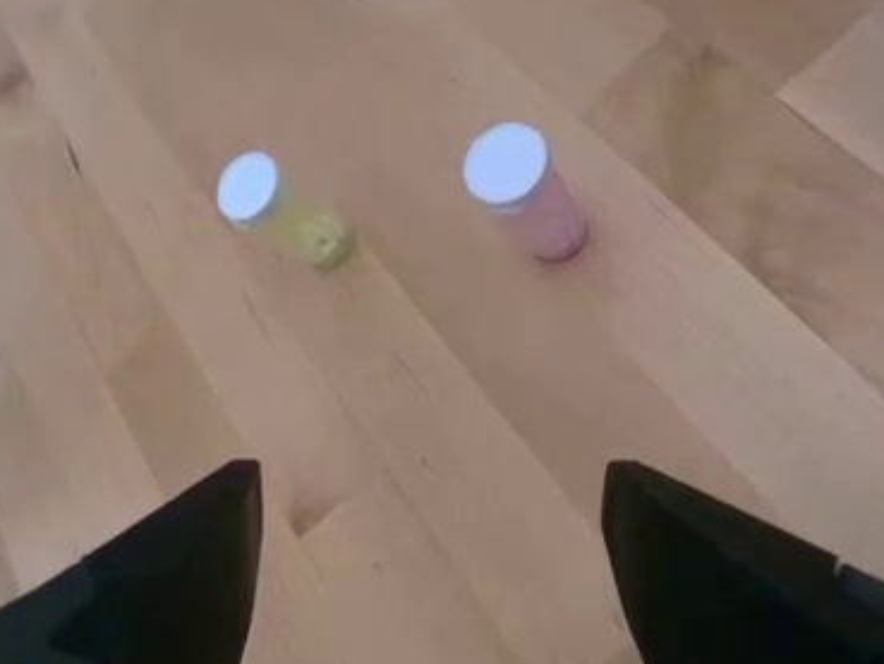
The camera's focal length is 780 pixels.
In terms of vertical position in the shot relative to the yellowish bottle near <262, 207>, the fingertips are further down.
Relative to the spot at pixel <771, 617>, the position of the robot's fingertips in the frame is higher.
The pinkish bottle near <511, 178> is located 14.6 cm from the end effector's fingertips.
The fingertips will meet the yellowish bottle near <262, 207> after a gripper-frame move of 4.7 cm to the left, 0.9 cm up and 17.9 cm forward.
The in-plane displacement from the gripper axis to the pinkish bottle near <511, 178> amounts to 3.3 cm to the right and 2.4 cm up.
